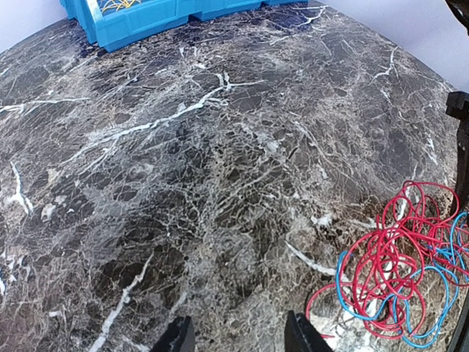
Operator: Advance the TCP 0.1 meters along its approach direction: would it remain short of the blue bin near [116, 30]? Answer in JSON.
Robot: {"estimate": true}
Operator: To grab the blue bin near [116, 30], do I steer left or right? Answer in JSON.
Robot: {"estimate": "left"}
